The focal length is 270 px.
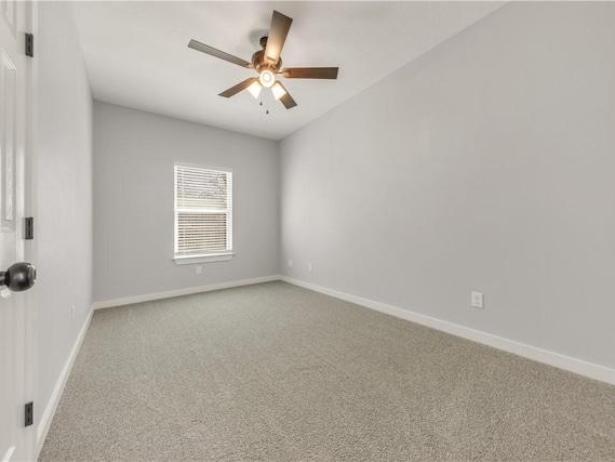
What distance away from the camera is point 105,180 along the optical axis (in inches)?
138

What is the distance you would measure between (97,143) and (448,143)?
4021 millimetres

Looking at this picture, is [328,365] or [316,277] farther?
[316,277]

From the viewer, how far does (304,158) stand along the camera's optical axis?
442 centimetres

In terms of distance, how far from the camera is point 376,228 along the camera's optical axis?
322 centimetres

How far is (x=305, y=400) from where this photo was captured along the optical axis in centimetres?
157

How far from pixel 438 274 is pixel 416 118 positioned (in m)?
1.56

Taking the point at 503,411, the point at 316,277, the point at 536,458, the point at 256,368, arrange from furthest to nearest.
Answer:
the point at 316,277
the point at 256,368
the point at 503,411
the point at 536,458

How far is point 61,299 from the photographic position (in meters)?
1.68

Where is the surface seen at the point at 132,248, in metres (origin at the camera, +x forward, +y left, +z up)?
(3.69, 2.33, -0.23)

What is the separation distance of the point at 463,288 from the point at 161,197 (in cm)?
387

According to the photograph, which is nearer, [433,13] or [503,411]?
[503,411]

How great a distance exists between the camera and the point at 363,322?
111 inches

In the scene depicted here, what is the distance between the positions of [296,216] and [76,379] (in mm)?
3322

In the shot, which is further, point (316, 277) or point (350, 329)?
point (316, 277)

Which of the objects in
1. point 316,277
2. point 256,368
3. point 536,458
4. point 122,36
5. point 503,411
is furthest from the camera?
point 316,277

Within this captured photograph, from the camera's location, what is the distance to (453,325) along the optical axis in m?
2.49

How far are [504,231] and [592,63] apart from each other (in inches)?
46.3

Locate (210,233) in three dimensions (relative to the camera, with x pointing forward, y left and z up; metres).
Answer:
(4.41, 1.55, -0.04)

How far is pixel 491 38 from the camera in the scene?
86.5 inches

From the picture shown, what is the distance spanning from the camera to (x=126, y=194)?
3644mm

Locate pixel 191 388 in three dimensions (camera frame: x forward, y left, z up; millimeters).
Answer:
(1703, 713, -974)

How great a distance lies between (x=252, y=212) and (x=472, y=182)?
11.2ft
